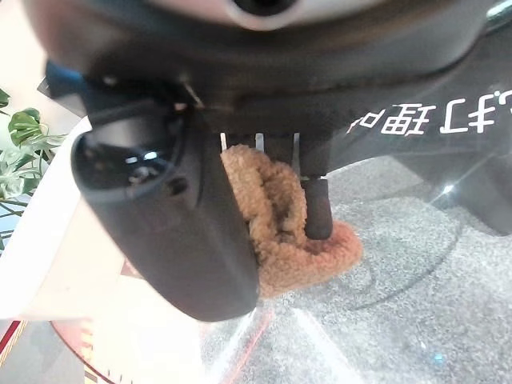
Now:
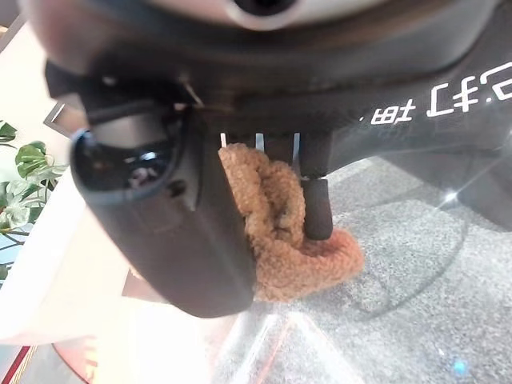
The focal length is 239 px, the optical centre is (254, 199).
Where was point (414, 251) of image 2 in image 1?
[408, 248]
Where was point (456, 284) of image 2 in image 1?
[444, 282]
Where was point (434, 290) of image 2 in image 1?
[422, 287]
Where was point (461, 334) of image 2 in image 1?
[443, 330]
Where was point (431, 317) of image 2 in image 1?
[417, 312]
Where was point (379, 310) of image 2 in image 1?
[368, 301]
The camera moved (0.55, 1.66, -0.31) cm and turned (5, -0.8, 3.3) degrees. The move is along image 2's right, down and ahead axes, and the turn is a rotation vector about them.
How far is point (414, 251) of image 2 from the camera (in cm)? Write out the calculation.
Same point in image 1: (408, 248)
Lens distortion: small
Without the rotation = (408, 248) rotated by (-5, 0.8, -3.3) degrees = (419, 261)
Disparity in y = 261 − 251 = 10 px
Pixels from centre = 261 − 199 = 62 px
Depth = (focal length × move down − pixels from centre × move ahead) ÷ disparity = (239 × 1.66 − 62 × (-0.31)) ÷ 10 = (396.74 − (-19.22)) ÷ 10 = 415.96 ÷ 10 = 41.6 cm
